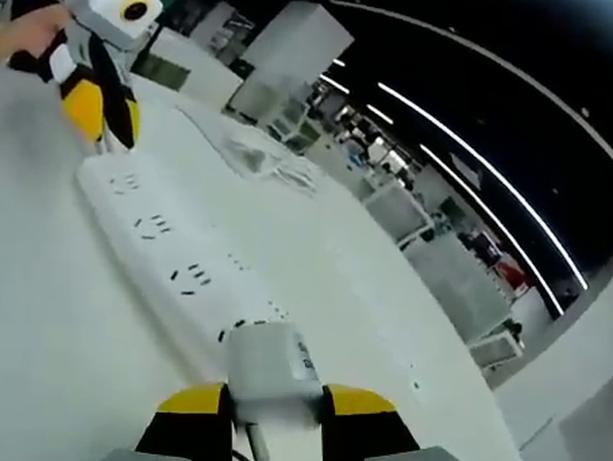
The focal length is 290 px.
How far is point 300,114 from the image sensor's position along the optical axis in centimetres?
303.4

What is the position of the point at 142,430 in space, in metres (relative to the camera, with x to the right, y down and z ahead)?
(-0.077, 0.094, 0.095)

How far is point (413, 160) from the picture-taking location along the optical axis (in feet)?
15.448

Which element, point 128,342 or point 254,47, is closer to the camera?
point 128,342

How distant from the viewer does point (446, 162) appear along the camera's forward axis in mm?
4645

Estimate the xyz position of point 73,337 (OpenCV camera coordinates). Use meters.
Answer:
(-0.118, 0.051, 0.102)

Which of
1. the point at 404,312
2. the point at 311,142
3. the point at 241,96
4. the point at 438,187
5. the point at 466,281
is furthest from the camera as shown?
the point at 438,187

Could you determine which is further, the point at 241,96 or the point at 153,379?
the point at 241,96

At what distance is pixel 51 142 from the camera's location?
6.90 inches

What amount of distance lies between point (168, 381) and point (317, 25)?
4.978 meters

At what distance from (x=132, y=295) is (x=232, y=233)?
0.143m

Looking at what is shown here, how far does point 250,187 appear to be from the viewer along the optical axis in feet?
1.357

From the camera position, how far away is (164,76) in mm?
1565

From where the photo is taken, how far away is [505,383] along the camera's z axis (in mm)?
1658

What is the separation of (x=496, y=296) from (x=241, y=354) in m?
1.016

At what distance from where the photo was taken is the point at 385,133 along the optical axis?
4.874 meters

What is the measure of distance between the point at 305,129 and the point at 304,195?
2833 mm

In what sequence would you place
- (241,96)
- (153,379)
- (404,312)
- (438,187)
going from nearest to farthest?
(153,379)
(404,312)
(241,96)
(438,187)

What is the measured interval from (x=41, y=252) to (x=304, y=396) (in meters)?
0.167

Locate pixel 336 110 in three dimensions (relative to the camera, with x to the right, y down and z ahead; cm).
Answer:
(57.2, -216.6, 481.2)

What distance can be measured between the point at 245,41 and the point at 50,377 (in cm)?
549.7

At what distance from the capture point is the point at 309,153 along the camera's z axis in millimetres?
2931

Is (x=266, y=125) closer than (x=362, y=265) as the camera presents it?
No
